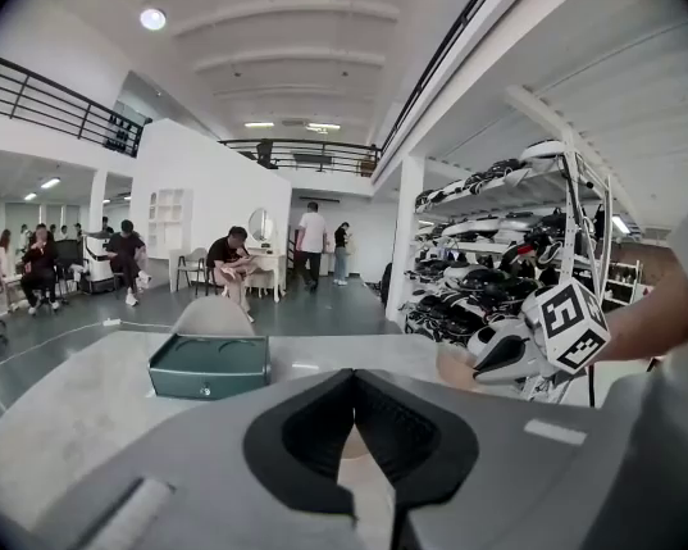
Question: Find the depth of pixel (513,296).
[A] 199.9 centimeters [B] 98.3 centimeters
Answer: B

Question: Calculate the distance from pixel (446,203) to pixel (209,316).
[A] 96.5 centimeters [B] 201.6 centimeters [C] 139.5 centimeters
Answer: B

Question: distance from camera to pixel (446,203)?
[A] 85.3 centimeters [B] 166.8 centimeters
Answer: B

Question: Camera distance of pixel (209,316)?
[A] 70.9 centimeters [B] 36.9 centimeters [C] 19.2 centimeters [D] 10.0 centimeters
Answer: A

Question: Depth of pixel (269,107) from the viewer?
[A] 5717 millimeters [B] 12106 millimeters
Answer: A

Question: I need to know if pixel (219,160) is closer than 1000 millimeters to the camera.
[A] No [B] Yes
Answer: A

